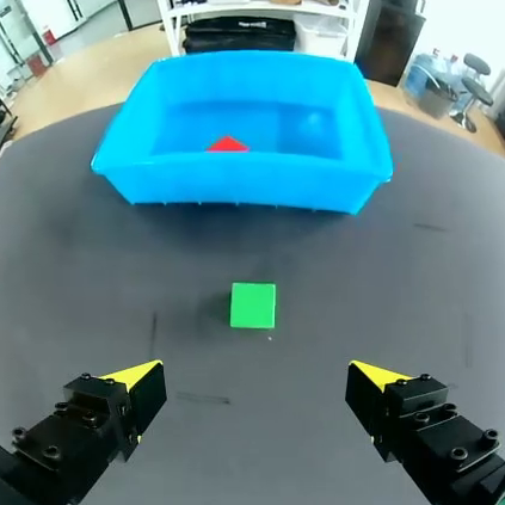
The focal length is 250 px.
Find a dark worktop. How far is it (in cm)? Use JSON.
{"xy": [433, 288], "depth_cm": 20.2}
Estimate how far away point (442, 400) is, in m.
0.064
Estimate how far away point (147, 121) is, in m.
0.207
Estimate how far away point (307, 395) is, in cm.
18.1
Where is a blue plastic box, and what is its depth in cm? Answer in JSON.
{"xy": [244, 184], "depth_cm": 18.4}
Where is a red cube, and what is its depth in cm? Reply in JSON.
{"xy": [227, 143], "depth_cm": 19.6}
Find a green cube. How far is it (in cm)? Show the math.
Location: (252, 305)
Edges: (251, 329), (253, 283)
Apparent size = sqrt((253 - 251)^2 + (329 - 283)^2) = 46 px
Actual size ≈ 3.1 cm
Distance = focal length * actual size / apparent size = 250 * 3.1 / 46 = 16.8 cm
